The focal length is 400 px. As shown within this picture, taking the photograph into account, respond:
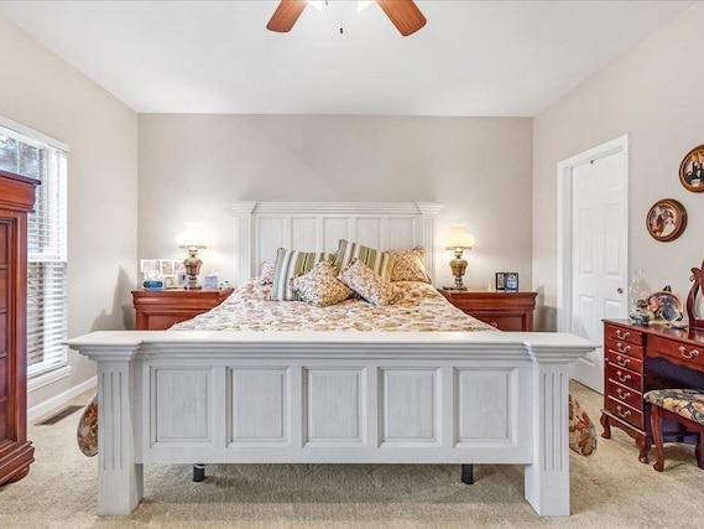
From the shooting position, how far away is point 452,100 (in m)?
3.87

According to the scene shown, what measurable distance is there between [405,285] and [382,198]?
42.5 inches

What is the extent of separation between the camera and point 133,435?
1612mm

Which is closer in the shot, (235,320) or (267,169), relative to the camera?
(235,320)

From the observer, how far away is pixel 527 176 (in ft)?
14.3

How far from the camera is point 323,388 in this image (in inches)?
65.5

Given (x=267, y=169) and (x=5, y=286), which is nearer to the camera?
(x=5, y=286)

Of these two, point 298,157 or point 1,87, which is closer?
point 1,87

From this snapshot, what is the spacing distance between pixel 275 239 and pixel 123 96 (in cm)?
194

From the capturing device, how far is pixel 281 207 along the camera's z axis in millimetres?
4146

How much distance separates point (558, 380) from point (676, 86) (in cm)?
220

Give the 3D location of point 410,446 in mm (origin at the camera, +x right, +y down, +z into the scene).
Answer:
(237, 747, 1659)

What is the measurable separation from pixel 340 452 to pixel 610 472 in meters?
1.49

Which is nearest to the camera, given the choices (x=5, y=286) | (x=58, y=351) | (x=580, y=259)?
(x=5, y=286)

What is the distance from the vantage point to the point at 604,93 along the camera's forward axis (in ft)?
10.6

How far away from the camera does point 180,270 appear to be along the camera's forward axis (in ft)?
13.5

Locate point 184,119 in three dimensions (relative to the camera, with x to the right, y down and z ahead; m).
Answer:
(-1.75, -1.52, 4.16)

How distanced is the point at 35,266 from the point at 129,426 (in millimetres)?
2009

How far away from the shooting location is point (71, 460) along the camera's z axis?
2179 mm

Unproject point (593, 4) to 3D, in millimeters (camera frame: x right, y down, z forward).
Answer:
(1435, -1549, 2434)

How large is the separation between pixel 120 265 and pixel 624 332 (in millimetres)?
4202

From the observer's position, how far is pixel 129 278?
13.3 ft

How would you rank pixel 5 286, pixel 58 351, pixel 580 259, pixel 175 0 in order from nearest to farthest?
pixel 5 286 < pixel 175 0 < pixel 58 351 < pixel 580 259
